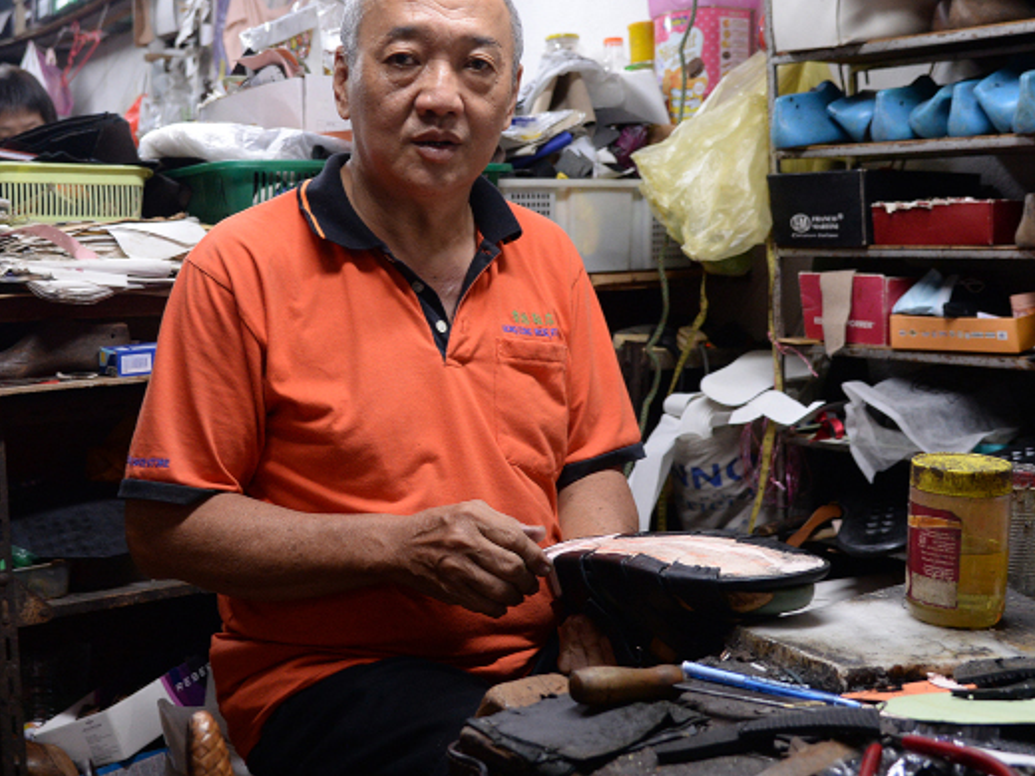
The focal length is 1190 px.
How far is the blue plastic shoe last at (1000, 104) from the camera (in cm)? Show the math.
Opposite edges: (1001, 69), (1001, 133)
Actual size: about 13.5 cm
Size in pixels = 133 - 69 = 64 px
Depth = focal length * actual size / size in pixels = 1190 * 13.5 / 64 = 251.0 cm
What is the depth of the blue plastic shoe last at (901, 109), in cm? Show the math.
Opposite edges: (921, 75), (889, 140)
Actual size: about 16.6 cm
Size in pixels = sqrt((921 - 889)^2 + (140 - 75)^2) = 72 px
Depth = focal length * actual size / size in pixels = 1190 * 16.6 / 72 = 274.4 cm
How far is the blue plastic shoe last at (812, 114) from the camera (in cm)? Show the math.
Opposite edges: (770, 134), (844, 134)
Actual size: about 17.8 cm
Size in pixels = 844 - 770 = 74 px
Depth = focal length * actual size / size in pixels = 1190 * 17.8 / 74 = 286.2 cm
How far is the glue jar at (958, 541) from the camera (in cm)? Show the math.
Opposite edges: (962, 453), (952, 627)
Actual size: about 21.9 cm
Size in pixels = sqrt((962 - 952)^2 + (627 - 453)^2) = 174 px
Depth = focal length * actual size / size in pixels = 1190 * 21.9 / 174 = 149.8 cm
